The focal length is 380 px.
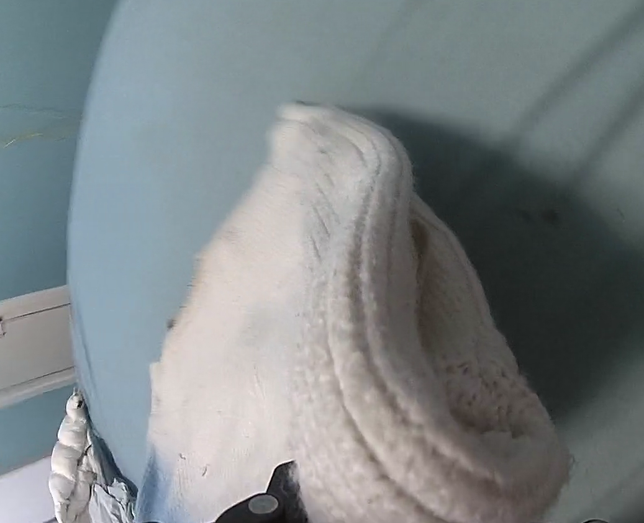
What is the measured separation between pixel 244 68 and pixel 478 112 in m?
0.18

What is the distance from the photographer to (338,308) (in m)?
0.08

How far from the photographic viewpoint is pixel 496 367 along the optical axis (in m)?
0.07

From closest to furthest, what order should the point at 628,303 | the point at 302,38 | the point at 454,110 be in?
the point at 628,303
the point at 454,110
the point at 302,38

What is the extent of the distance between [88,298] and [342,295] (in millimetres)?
710

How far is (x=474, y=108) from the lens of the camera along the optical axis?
0.15 m

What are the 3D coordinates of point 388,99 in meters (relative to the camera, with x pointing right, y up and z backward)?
(0.030, 0.081, -0.174)

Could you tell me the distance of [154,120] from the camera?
1.164 ft

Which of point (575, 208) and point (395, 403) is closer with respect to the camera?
point (395, 403)

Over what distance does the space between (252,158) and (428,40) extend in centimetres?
13.4

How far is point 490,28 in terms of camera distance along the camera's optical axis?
0.14m

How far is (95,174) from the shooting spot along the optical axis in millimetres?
525

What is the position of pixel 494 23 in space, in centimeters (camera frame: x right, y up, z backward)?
(7.0, 11.1, -13.3)

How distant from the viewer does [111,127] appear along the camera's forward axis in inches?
18.32

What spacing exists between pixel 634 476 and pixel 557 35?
0.625 ft

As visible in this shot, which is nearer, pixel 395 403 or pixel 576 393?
pixel 395 403

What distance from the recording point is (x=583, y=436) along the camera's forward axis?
0.387 feet
